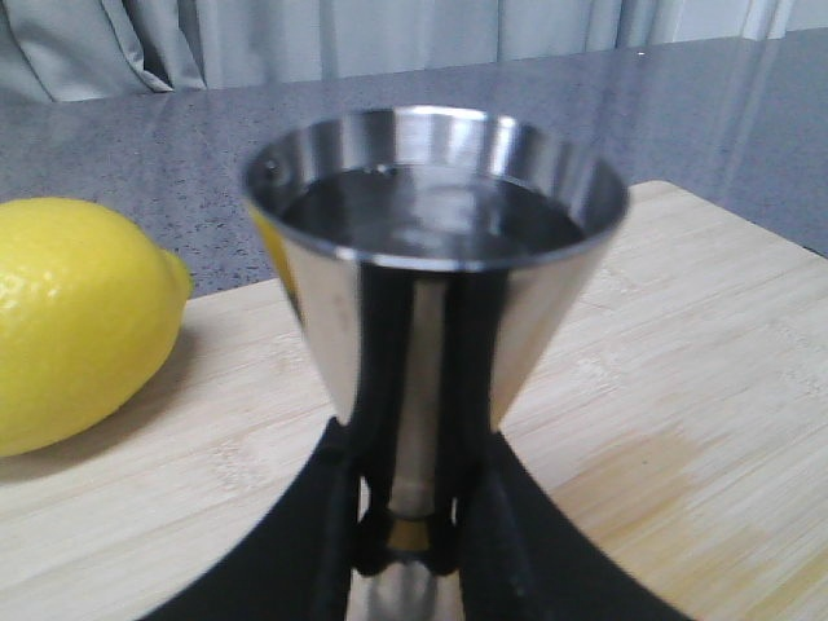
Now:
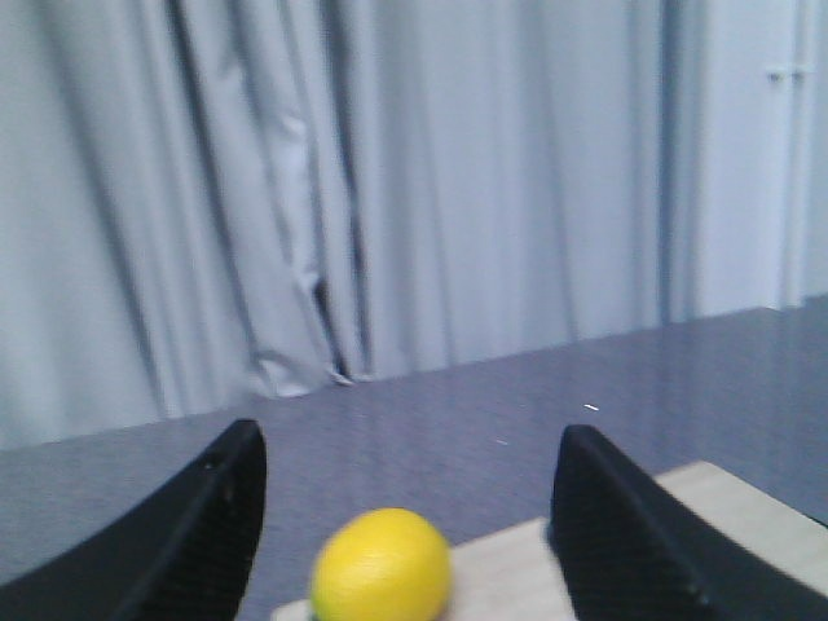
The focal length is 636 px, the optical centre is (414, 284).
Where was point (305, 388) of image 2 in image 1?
[100, 92]
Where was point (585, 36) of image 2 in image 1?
out of view
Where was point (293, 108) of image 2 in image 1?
out of view
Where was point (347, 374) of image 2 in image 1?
[165, 76]
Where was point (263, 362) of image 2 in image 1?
[25, 46]
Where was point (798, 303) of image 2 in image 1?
[781, 35]
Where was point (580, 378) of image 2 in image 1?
[499, 97]
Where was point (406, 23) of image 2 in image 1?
out of view
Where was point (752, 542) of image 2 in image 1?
[726, 280]
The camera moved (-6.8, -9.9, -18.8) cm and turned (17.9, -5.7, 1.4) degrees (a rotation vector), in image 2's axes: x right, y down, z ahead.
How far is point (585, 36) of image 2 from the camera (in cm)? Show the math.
Same point in image 1: out of view, so can't triangulate
Estimated depth ≈ 77.7 cm
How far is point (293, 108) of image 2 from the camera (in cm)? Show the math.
Same point in image 1: out of view, so can't triangulate
Estimated depth ≈ 64.3 cm
